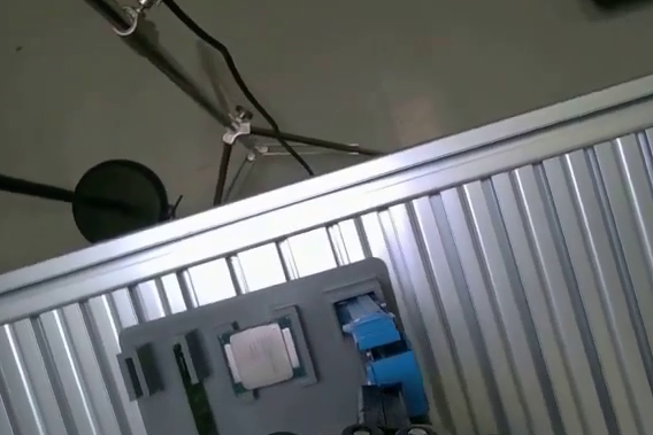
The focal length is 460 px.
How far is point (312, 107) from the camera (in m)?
1.144
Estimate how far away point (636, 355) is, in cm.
34.3
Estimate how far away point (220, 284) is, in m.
0.345
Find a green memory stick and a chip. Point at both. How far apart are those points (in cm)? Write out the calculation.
Green memory stick: pixel (199, 408), depth ≈ 32.8 cm
Chip: pixel (262, 356), depth ≈ 32.5 cm
Offset across the image ≈ 6.0 cm
Depth offset = 32.8 − 32.5 = 0.3 cm
Total distance = √(offset across the image² + depth offset²) = √(6.0² + 0.3²) = 6.0 cm
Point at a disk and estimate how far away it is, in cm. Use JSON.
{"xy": [379, 338], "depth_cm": 19.3}
